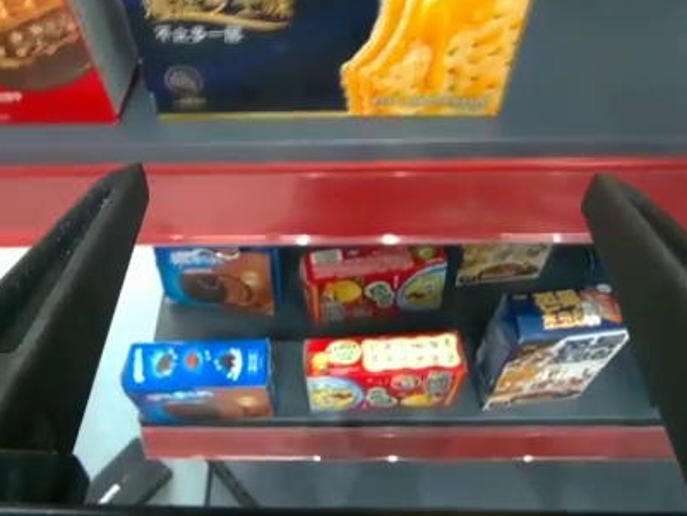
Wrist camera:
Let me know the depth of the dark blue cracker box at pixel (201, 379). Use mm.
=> 523
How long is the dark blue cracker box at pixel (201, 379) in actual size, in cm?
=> 13.9
